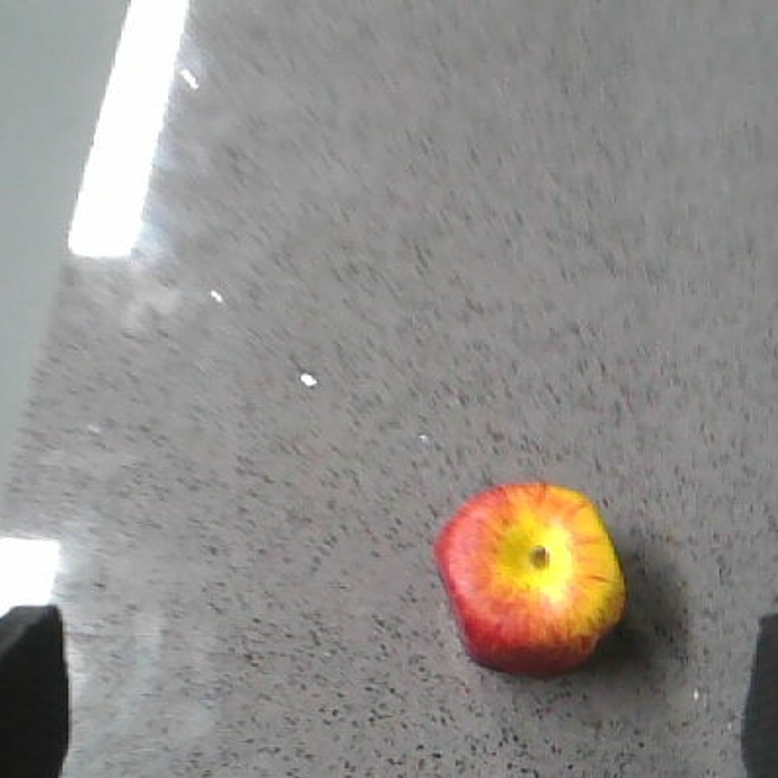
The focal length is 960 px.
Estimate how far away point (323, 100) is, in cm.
51.4
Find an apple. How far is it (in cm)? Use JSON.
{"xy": [524, 552], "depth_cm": 33.4}
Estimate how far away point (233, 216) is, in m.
0.483
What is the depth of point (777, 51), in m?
0.512
